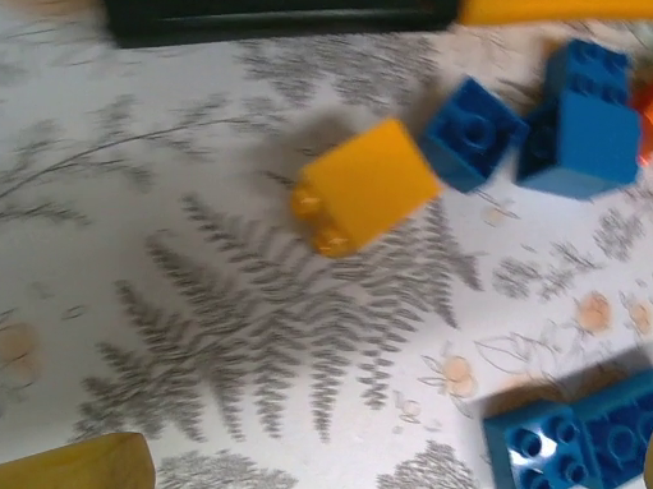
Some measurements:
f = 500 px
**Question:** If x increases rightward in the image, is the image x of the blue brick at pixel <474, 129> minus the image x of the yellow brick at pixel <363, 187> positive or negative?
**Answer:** positive

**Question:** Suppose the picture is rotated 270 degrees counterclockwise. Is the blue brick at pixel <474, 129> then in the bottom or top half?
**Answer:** bottom

